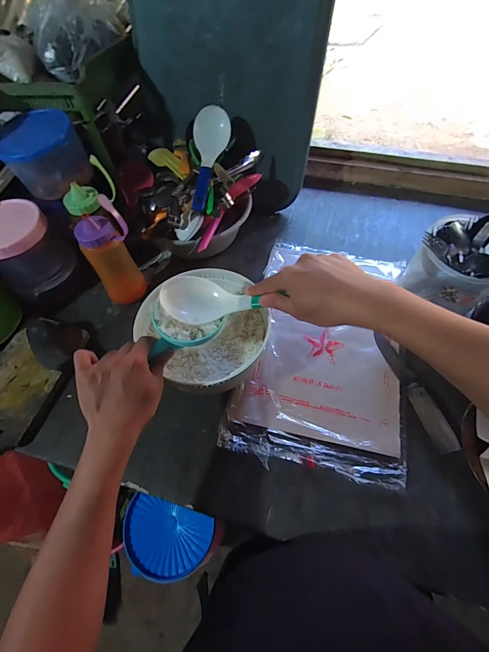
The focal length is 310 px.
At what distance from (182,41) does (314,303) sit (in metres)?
0.623

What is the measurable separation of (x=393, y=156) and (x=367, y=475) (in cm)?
72.6

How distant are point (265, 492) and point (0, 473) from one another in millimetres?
794

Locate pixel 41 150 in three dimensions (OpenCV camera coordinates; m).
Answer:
(-0.366, -0.316, 0.555)

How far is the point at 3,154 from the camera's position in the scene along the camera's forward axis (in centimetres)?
54.4

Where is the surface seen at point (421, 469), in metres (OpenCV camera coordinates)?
(0.263, 0.214, 0.458)

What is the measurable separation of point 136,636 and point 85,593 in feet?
3.837

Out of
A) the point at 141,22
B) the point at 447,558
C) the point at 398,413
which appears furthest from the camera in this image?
the point at 141,22

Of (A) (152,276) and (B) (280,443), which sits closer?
(B) (280,443)

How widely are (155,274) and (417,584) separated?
664 millimetres

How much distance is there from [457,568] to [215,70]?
0.905 metres

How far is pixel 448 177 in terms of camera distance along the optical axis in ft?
2.437

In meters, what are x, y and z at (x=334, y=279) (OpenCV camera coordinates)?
(0.087, -0.046, 0.300)

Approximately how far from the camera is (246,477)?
466mm

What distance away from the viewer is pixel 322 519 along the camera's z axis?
0.429m

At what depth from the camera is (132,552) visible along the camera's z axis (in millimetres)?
834

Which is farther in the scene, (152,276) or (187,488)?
(152,276)

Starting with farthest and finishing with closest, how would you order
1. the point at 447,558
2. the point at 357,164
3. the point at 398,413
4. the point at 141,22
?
the point at 357,164 > the point at 141,22 > the point at 398,413 > the point at 447,558

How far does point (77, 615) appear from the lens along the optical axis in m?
0.275

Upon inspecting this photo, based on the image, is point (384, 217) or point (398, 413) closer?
point (398, 413)

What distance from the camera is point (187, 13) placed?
56.2 cm

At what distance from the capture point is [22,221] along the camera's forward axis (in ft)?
1.778

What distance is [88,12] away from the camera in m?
0.591
